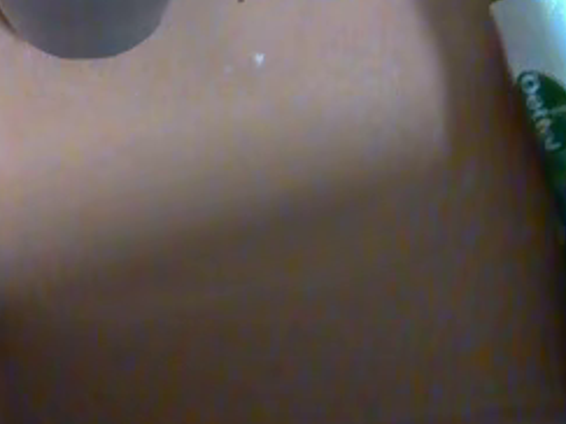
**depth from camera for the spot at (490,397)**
Measured from the camera, the spot at (490,397) is 18.1 cm away.

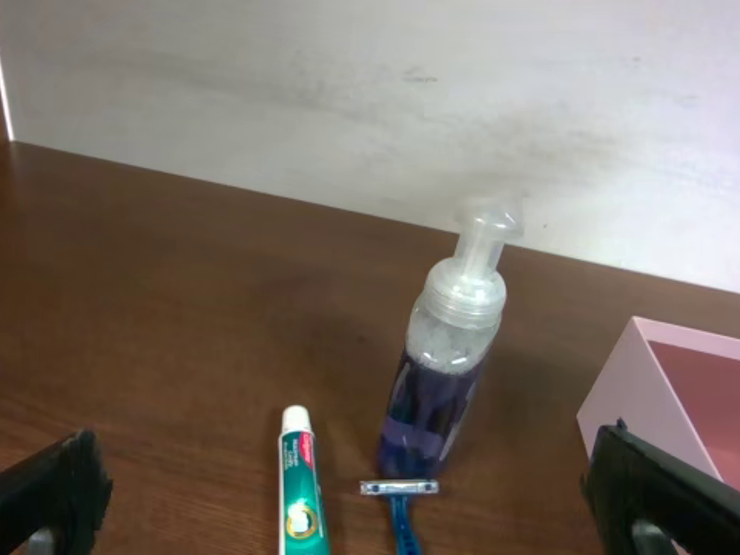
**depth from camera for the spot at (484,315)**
Measured from the camera, the spot at (484,315) is 24.2 cm away.

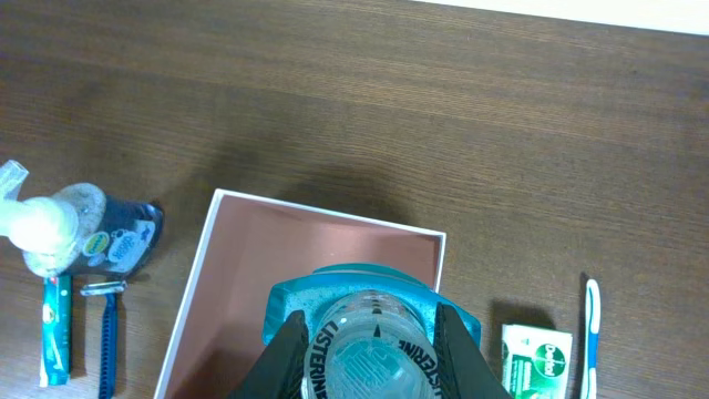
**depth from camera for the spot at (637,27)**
Measured from the camera, the spot at (637,27) is 41.9 cm away.

